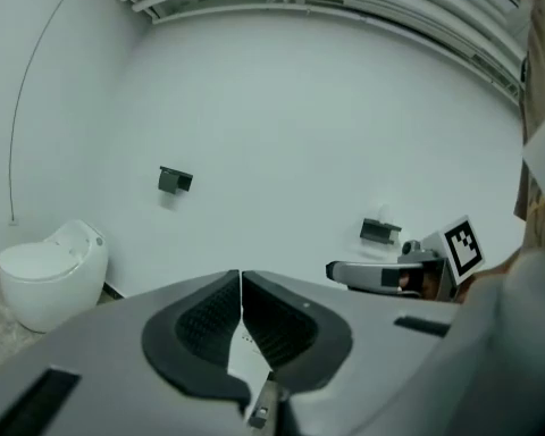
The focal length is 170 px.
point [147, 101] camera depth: 88.4 cm
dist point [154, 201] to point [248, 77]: 100.5 cm
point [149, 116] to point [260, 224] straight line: 110.7 cm
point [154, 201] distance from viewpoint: 91.7 cm
